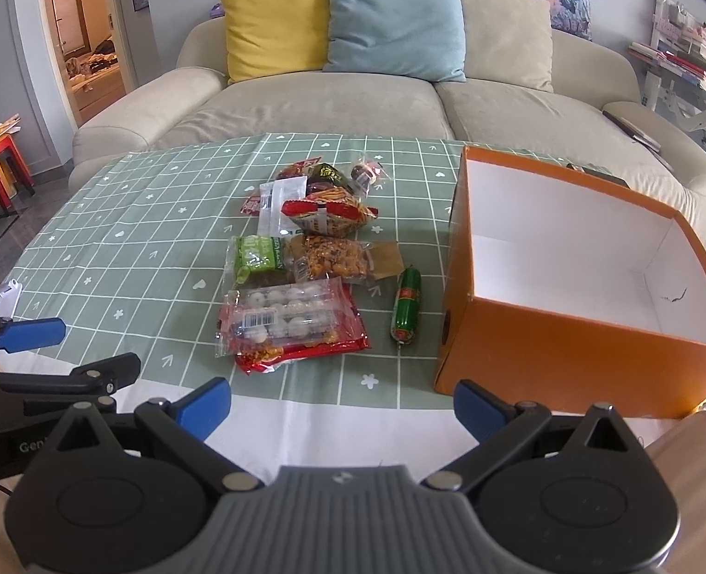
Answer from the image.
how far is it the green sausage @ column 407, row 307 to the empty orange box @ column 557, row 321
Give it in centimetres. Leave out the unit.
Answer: 14.5
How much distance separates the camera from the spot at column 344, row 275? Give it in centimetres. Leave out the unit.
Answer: 33.4
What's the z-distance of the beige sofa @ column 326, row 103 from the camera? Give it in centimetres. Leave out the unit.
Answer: 73.7
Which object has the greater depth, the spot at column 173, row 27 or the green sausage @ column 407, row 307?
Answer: spot at column 173, row 27
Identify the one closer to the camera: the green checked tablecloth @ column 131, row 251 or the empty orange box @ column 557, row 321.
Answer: empty orange box
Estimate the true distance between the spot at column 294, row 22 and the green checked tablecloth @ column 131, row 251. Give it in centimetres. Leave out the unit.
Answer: 99.1
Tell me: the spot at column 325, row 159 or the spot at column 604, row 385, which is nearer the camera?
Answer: spot at column 604, row 385
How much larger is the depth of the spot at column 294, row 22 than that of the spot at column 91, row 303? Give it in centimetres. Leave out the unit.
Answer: 56.4
